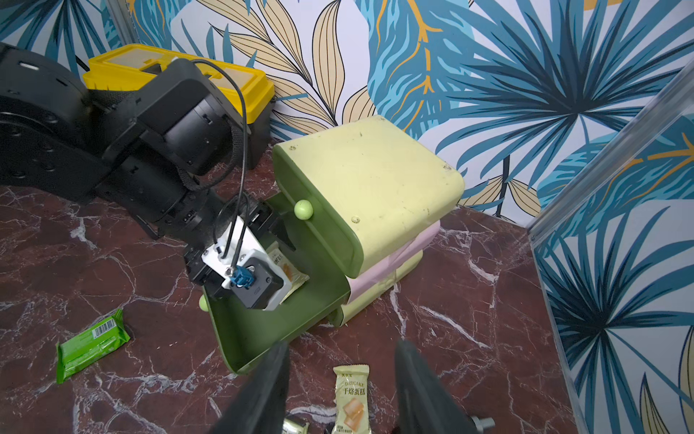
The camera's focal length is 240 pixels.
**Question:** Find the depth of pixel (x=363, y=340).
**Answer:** 40.3 cm.

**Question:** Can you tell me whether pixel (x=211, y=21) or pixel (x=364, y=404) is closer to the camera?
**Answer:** Pixel (x=364, y=404).

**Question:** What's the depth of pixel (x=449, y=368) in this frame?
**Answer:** 39.3 cm.

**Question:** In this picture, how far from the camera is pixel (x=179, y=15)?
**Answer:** 61.1 cm.

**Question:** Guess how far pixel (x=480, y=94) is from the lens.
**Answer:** 52.6 cm.

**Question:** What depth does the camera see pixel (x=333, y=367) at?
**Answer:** 37.1 cm.

